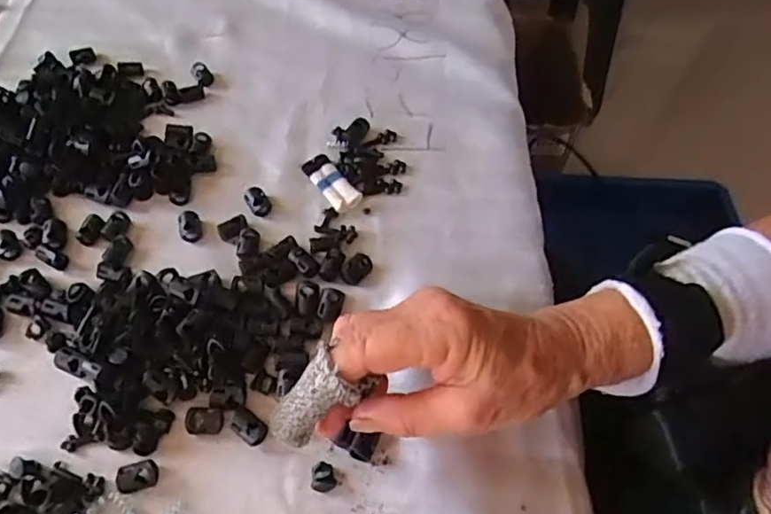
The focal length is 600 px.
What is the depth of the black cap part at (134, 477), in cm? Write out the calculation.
Endpoints: (115, 483), (159, 470)
True span ≈ 2.4 cm
Span in pixels = √((159 − 115)² + (483 − 470)²) = 46 px
Distance = focal length × true span / span in pixels = 600 × 2.4 / 46 = 31.3 cm
